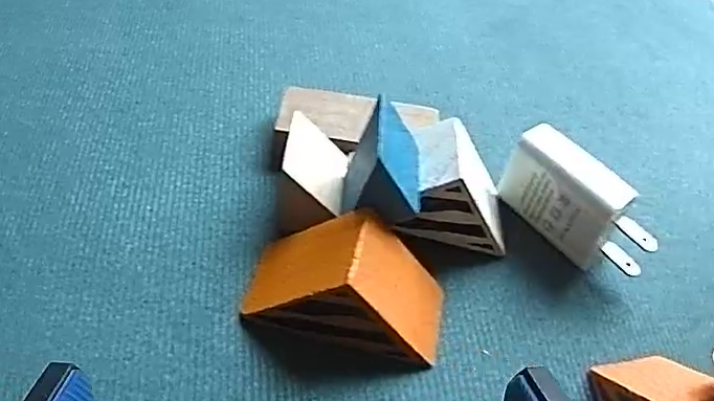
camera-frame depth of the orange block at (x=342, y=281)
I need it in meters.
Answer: 0.163
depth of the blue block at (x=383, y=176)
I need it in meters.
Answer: 0.174
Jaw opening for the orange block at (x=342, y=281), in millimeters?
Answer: 38
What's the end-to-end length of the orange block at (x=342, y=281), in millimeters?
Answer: 56
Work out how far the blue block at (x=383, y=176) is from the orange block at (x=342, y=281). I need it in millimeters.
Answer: 32
